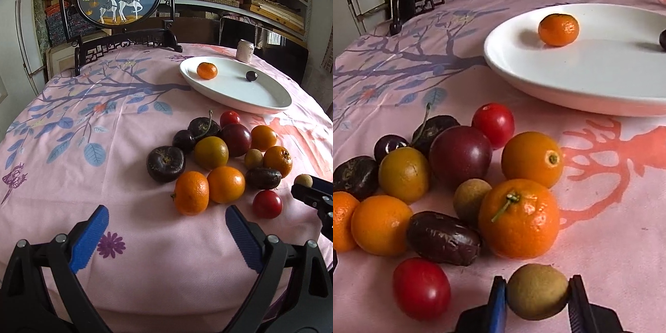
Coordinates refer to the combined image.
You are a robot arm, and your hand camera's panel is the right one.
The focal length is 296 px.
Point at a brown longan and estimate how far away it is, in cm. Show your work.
Position in the image: (537, 292)
Edges: (535, 321), (539, 263)
Apparent size = sqrt((539 - 535)^2 + (321 - 263)^2) = 58 px
Physical size ≈ 2.3 cm
Distance = focal length * physical size / apparent size = 296 * 2.3 / 58 = 11.7 cm
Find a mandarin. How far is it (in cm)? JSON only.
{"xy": [558, 29], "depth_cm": 27.2}
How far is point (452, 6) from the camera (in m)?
0.496
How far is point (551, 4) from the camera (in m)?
0.428
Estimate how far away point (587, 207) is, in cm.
17.1
